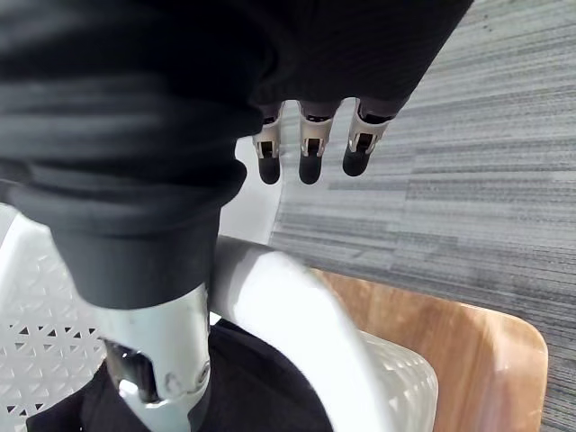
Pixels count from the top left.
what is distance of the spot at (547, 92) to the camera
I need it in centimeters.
approx. 55.0 cm
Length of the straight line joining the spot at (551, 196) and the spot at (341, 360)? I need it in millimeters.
approx. 656 mm
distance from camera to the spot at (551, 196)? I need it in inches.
approx. 19.7 in
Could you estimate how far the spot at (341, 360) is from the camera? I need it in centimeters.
approx. 6.6 cm
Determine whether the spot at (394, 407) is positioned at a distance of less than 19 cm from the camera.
yes
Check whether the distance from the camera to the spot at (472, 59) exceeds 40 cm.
yes
